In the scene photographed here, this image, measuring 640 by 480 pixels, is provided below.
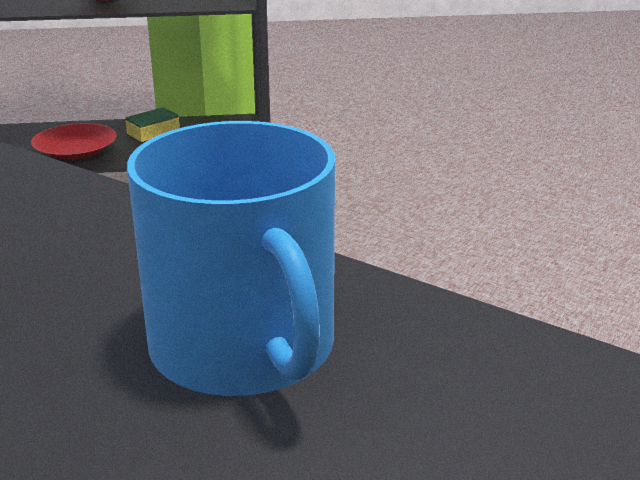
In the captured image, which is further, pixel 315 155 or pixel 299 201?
pixel 315 155

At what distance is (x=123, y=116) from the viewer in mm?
2564

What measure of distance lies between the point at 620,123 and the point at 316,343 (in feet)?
7.76

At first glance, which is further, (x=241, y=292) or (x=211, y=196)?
(x=211, y=196)

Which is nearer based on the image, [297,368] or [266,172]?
[297,368]

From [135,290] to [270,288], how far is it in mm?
125

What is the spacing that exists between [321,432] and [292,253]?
0.08 m

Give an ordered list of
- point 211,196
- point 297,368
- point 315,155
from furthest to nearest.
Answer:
point 211,196, point 315,155, point 297,368

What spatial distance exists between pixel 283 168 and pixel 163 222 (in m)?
0.09

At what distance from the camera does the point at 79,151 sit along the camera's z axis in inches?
63.43

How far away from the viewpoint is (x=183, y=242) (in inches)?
13.84

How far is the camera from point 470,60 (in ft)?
9.96

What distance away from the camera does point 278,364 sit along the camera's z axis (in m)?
0.36

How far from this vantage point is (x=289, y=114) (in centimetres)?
257.6

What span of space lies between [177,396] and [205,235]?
81 mm

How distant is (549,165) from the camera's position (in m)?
2.25

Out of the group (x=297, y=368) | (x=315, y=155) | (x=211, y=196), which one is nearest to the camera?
(x=297, y=368)

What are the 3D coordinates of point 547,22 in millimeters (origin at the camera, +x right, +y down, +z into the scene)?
(901, -861, 3474)

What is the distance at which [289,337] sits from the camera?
37.9 cm

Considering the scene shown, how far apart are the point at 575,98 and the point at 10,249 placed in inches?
95.90

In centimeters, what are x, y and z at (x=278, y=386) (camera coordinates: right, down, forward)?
(-1.8, 6.5, 38.8)

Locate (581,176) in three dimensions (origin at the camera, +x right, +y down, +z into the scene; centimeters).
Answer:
(65.3, -15.9, 219.0)

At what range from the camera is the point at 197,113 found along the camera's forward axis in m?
1.91
